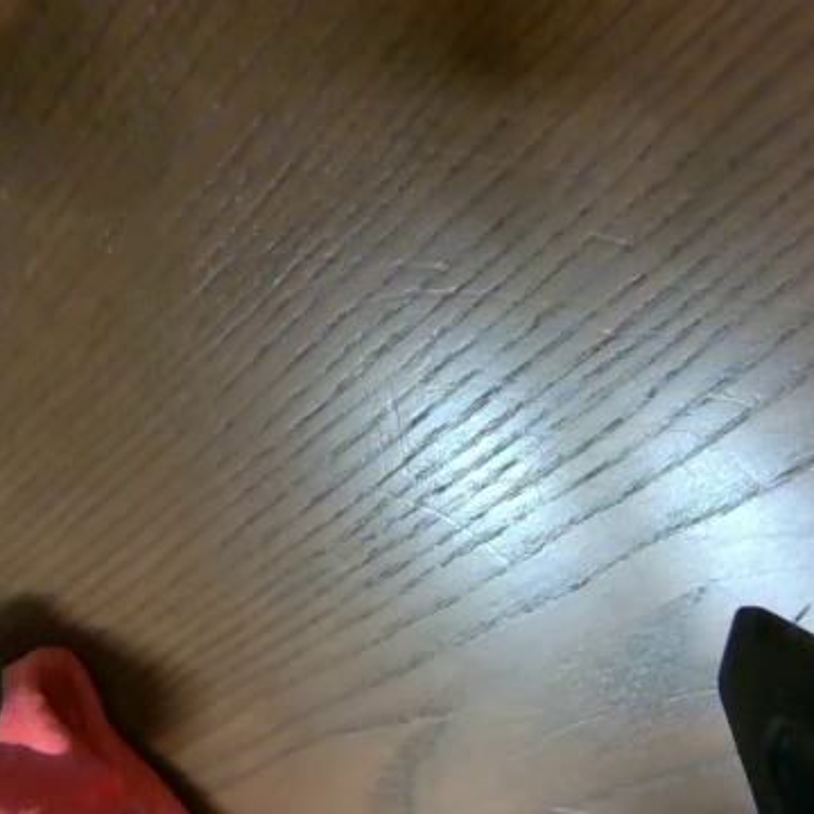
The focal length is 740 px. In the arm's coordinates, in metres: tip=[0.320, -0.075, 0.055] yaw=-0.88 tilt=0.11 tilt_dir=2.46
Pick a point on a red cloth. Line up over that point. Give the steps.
Red cloth: pixel (62, 769)
Spot straight below the gripper: (391, 431)
Gap right in the image ≈ -0.089 m
Gap up in the image ≈ -0.109 m
Image right, in the arm's axes = (cos(yaw), sin(yaw)) = (cos(-0.88), sin(-0.88)) = (0.637, -0.771)
Image up, in the arm's axes = (-sin(yaw), cos(yaw)) = (0.771, 0.637)
Move = gap right × image right + gap up × image up = -0.089 × (0.637, -0.771) + (-0.109) × (0.771, 0.637) = (-0.141, -0.001) m
Target = tip + move = (0.320, -0.075) + (-0.141, -0.001) = (0.179, -0.076) m
Length of the move = √((-0.141)² + (-0.001)²) = 0.141 m
Lined up already (within 0.02 m)? 0.141 ≥ 0.02, so no
